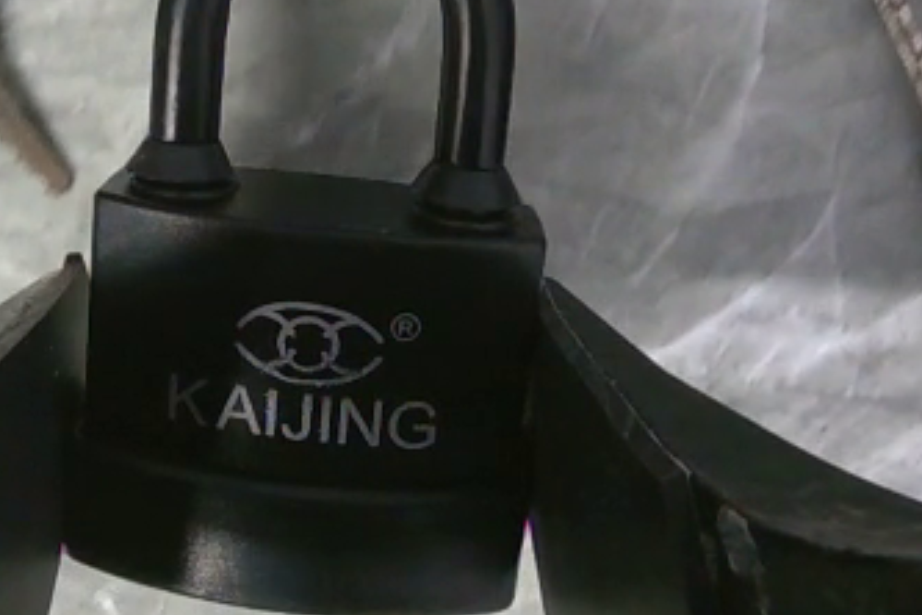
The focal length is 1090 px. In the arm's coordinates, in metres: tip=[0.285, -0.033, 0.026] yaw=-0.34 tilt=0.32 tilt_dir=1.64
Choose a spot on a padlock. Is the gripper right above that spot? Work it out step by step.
Padlock: pixel (303, 430)
Spot straight below the gripper: (299, 295)
Offset right in the picture ≈ 0.007 m
Offset up in the picture ≈ 0.008 m, ignoring height (the point only appears below the landing spot because of the viewpoint)
Picture right, in the arm's axes = (cos(yaw), sin(yaw)) = (cos(-0.34), sin(-0.34)) = (0.943, -0.333)
Picture up, in the arm's axes = (-sin(yaw), cos(yaw)) = (0.333, 0.943)
Move = offset right * picture right + offset up * picture up = 0.007 * (0.943, -0.333) + 0.008 * (0.333, 0.943) = (0.009, 0.005) m
Target = tip + move = (0.285, -0.033) + (0.009, 0.005) = (0.294, -0.028) m
Length of the move = sqrt(0.009^2 + 0.005^2) = 0.010 m
Lined up (within 0.02 m)? 0.010 < 0.02, so yes
